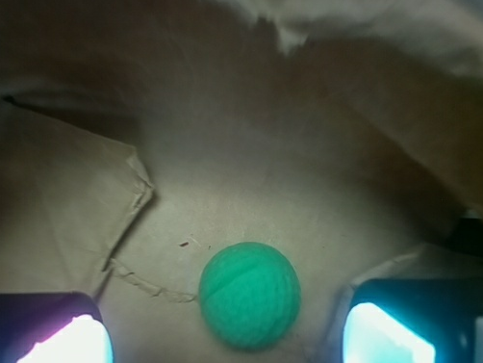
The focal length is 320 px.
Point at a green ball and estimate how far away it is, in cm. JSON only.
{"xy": [250, 296], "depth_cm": 13.0}
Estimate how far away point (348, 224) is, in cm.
14.8
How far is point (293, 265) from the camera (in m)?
0.15
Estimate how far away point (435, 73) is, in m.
0.07
